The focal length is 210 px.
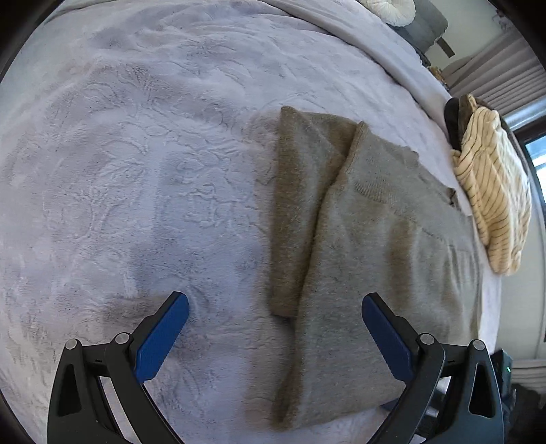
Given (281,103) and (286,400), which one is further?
(281,103)

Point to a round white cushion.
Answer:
(389,10)

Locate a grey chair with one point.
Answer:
(426,27)

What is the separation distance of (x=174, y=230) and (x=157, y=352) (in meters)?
0.071

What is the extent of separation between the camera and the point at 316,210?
151 millimetres

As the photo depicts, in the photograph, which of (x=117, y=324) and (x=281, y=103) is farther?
(x=281, y=103)

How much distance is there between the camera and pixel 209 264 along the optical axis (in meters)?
0.121

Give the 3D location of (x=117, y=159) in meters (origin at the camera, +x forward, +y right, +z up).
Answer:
(0.105, -0.103, 0.047)

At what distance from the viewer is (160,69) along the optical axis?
12.3cm

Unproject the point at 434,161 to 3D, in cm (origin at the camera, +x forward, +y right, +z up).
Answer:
(27.9, 28.5, 12.3)

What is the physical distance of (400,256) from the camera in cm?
17.2

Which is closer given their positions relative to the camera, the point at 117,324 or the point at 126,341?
the point at 126,341

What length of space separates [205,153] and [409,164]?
9.58 inches

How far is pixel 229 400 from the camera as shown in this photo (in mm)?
99

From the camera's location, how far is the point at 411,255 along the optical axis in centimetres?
17.9

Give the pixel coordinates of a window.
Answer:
[539, 157]

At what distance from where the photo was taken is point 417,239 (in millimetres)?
189

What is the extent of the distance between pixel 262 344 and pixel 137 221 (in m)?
0.109

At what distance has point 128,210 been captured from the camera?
0.346 ft

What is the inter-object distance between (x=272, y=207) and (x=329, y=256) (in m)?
0.053
